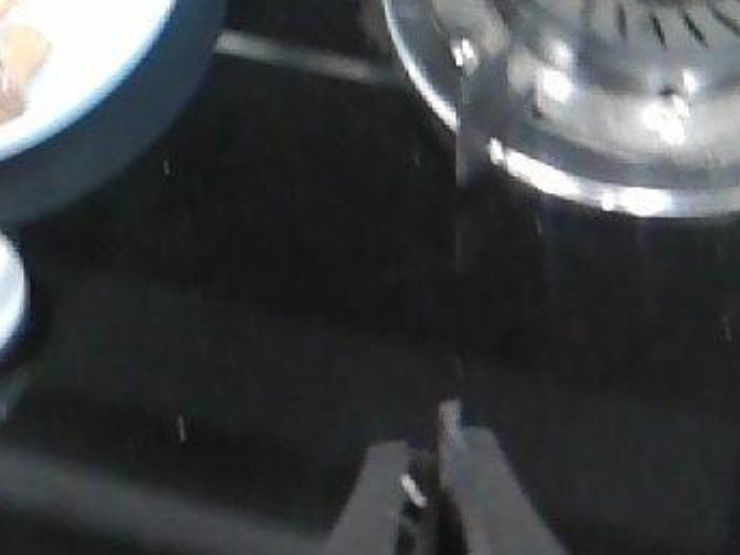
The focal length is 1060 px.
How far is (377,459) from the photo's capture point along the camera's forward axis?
10.9 cm

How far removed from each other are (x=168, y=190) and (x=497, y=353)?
0.11m

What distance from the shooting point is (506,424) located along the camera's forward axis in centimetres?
28.7

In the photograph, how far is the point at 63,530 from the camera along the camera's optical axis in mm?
283

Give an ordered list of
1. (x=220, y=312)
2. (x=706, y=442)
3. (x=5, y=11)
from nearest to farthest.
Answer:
1. (x=706, y=442)
2. (x=220, y=312)
3. (x=5, y=11)

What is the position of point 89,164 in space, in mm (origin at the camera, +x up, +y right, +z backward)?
(35, -85, -326)

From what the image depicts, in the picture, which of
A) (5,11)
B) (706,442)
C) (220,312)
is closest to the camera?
(706,442)

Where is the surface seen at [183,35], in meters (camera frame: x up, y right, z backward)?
(0.079, -0.060, -0.344)

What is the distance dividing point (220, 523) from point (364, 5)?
17.0 cm

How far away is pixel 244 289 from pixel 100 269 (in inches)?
1.68

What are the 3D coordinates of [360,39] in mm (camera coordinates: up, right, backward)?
(77, -3, -339)

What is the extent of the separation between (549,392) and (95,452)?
4.86 inches

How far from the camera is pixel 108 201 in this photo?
12.61 inches

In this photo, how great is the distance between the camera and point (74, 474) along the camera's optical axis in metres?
0.29

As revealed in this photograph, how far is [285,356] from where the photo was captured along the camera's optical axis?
11.74 inches

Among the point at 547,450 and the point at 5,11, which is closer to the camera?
the point at 547,450

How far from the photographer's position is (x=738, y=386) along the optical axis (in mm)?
287

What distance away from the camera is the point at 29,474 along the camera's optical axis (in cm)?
29.0

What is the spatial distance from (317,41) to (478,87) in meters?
0.06

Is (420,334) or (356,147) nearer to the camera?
(420,334)

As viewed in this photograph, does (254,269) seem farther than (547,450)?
Yes

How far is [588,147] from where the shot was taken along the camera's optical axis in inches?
12.18

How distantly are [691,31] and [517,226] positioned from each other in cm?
7.5
